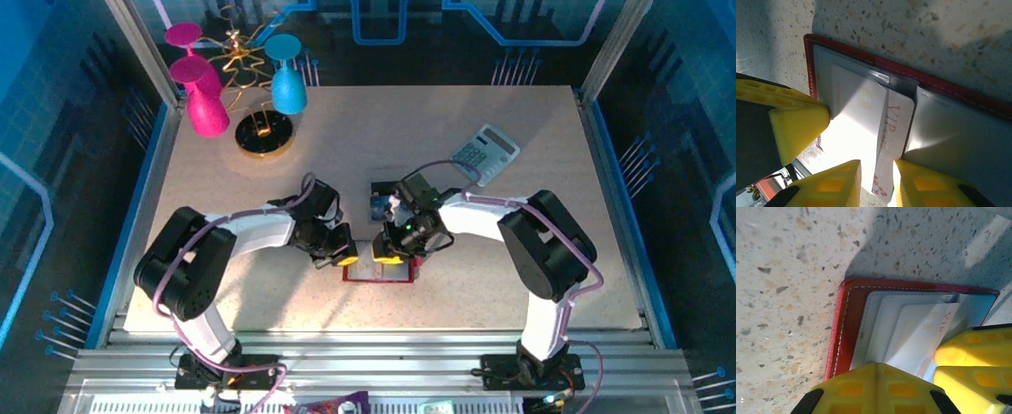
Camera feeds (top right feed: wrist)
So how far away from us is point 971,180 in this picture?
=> It's roughly 7.0cm from the lens.
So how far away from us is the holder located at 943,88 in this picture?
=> It's roughly 6.4cm from the lens.
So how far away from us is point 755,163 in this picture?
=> It's roughly 8.9cm from the lens.
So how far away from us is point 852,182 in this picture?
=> It's roughly 6.6cm from the lens.
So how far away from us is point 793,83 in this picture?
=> It's roughly 16.1cm from the lens.
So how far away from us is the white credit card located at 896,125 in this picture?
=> It's roughly 8.0cm from the lens.
